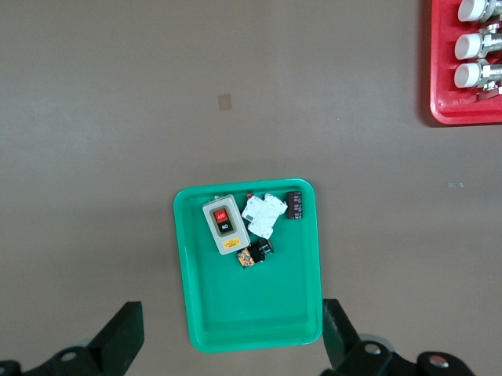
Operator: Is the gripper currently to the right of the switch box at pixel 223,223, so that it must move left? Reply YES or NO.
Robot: YES
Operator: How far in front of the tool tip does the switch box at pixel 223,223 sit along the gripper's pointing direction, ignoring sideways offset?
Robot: 38.0 centimeters
